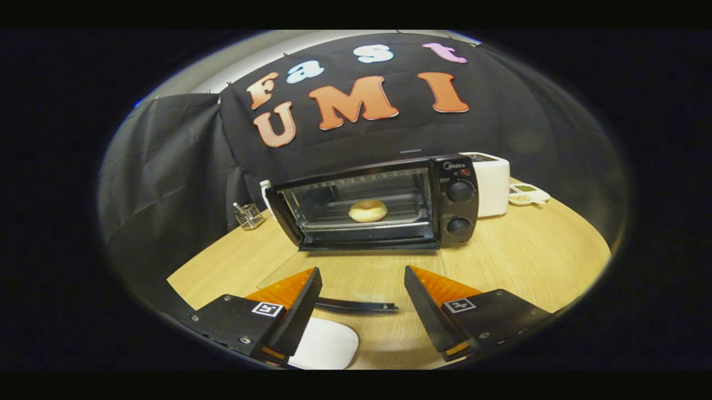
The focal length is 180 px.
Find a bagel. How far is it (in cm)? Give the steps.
Location: (367, 211)
Edge pixels: (349, 210), (387, 210)
Size in pixels = 387 - 349 = 38 px
True size ≈ 6.9 cm
Depth = focal length · true size / size in pixels = 180 · 6.9 / 38 = 32.7 cm
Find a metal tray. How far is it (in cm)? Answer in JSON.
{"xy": [330, 218], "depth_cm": 38.4}
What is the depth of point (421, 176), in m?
0.26
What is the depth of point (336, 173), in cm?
27.6
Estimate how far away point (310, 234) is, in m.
0.39
